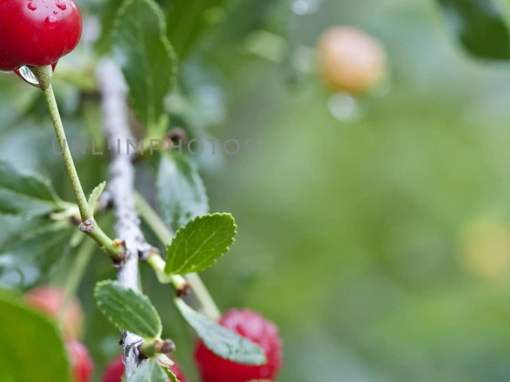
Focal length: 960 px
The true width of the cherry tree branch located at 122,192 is 0.3 cm.
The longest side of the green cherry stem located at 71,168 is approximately 2.5 cm.
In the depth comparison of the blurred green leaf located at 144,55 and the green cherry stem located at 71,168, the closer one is the green cherry stem.
